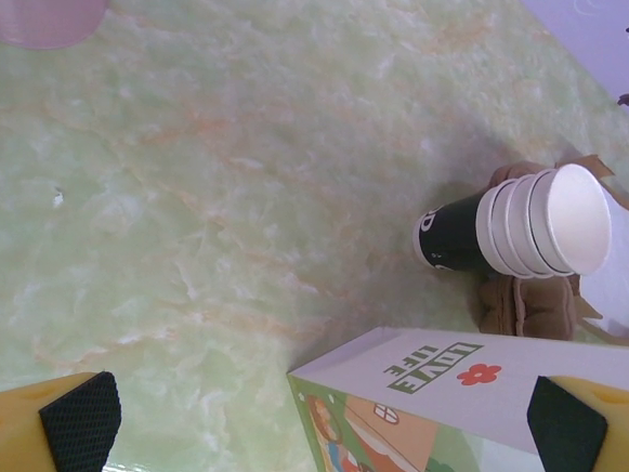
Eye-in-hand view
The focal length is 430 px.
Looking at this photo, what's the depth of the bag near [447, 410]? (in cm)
22.5 cm

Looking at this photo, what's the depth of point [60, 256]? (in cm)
29.4 cm

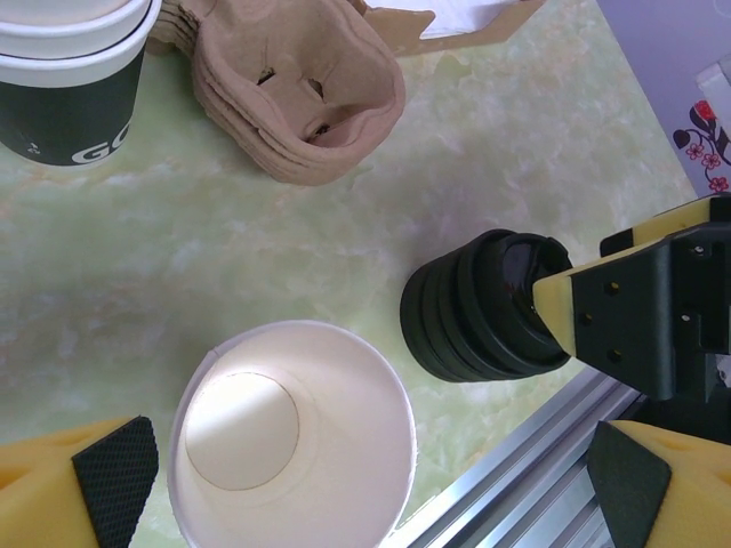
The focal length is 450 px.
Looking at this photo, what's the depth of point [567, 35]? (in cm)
48.9 cm

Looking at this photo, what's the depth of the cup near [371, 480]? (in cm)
18.1 cm

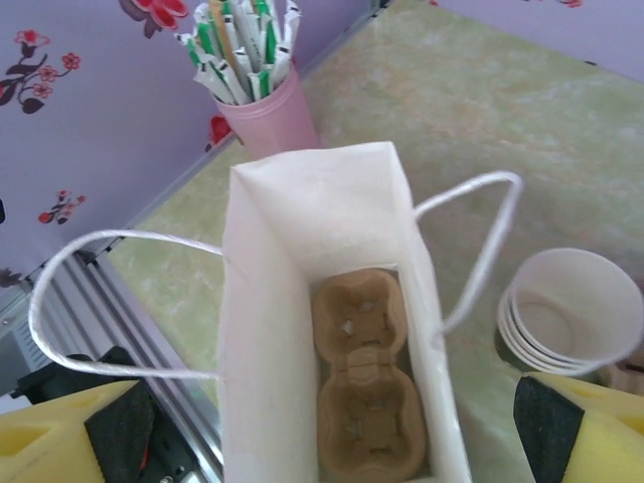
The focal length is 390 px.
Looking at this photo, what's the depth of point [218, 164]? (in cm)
64.1 cm

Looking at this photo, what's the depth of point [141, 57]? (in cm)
54.5 cm

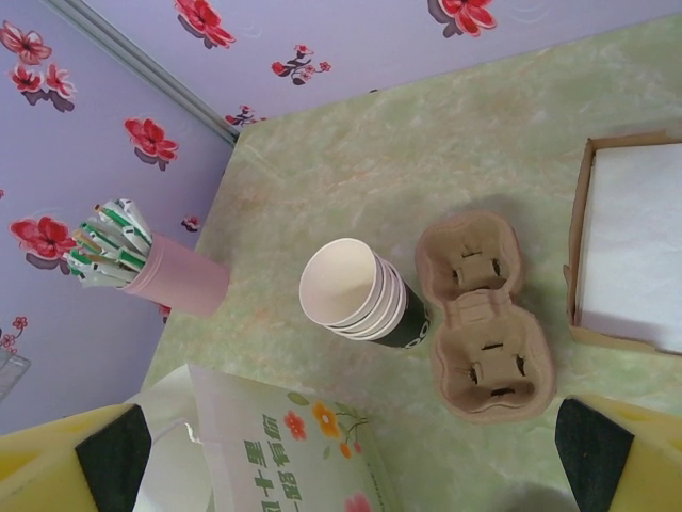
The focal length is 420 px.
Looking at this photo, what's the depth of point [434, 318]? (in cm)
48.8 cm

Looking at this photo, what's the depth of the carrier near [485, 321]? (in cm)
40.1 cm

